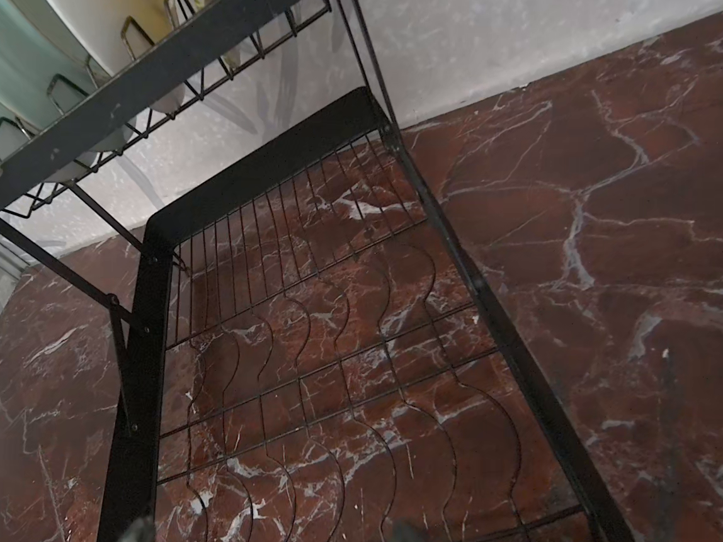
| larger camera distance the surface at (397,299) or the surface at (717,316) | The surface at (397,299) |
| spatial distance the surface at (717,316) to the surface at (376,40) | 35.7 cm |
| the surface at (376,40) to the surface at (353,330) depth separation | 10.3 cm |
| distance from camera to the surface at (702,118) | 37.6 cm |
| the surface at (145,493) vs the surface at (529,162) nearer camera | The surface at (145,493) |
